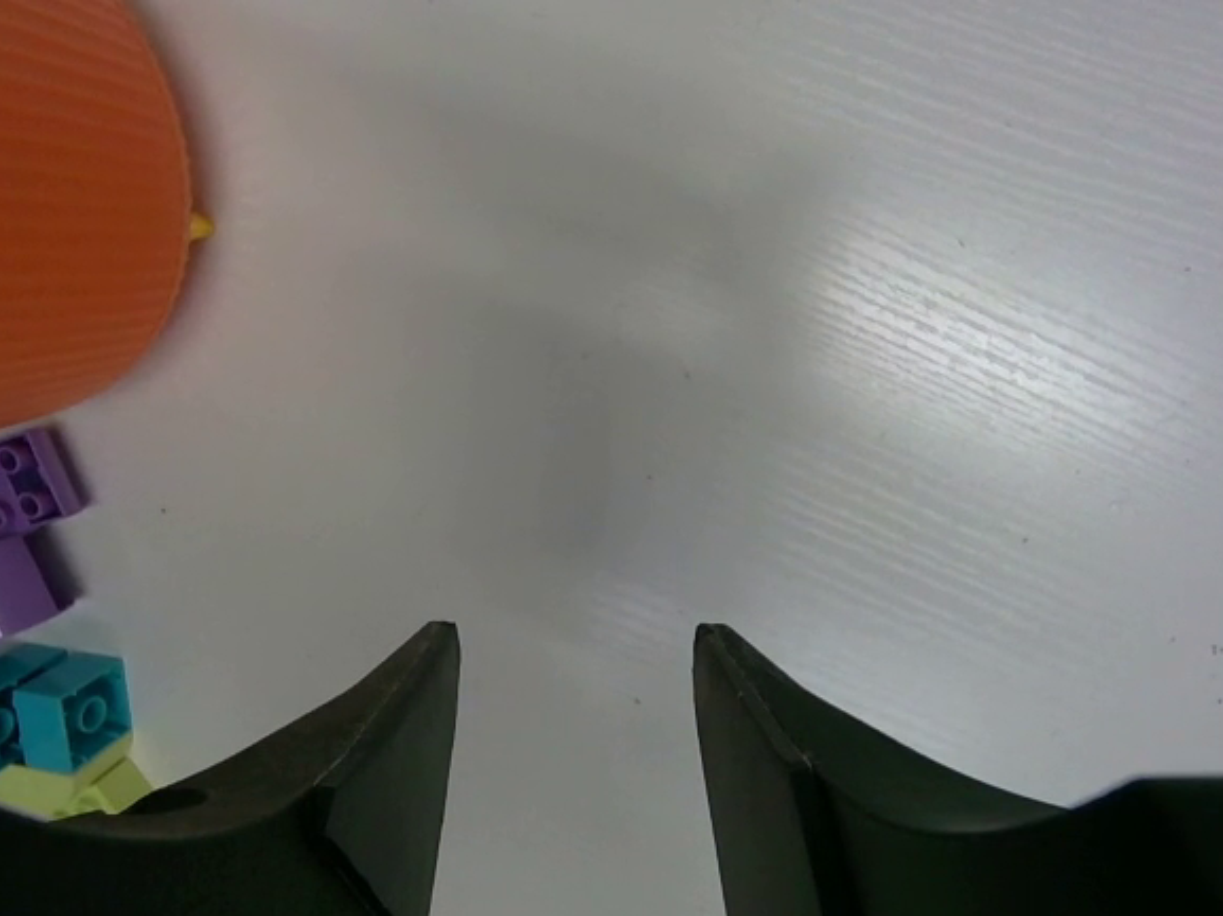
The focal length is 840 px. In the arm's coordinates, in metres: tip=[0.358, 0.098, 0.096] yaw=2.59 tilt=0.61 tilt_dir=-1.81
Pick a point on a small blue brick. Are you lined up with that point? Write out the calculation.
Small blue brick: pixel (73, 709)
Where the gripper would land if it went straight down: (654, 491)
Offset right in the image ≈ -0.205 m
Offset up in the image ≈ -0.085 m
Image right, in the arm's axes = (cos(yaw), sin(yaw)) = (cos(2.59), sin(2.59)) = (-0.852, 0.524)
Image up, in the arm's axes = (-sin(yaw), cos(yaw)) = (-0.524, -0.852)
Move = offset right · image right + offset up · image up = -0.205 · (-0.852, 0.524) + (-0.085) · (-0.524, -0.852) = (0.219, -0.035) m
Target = tip + move = (0.358, 0.098) + (0.219, -0.035) = (0.577, 0.063) m
Length of the move = √(0.219² + (-0.035)²) = 0.222 m
Lined up (within 0.02 m)? 0.222 ≥ 0.02, so no
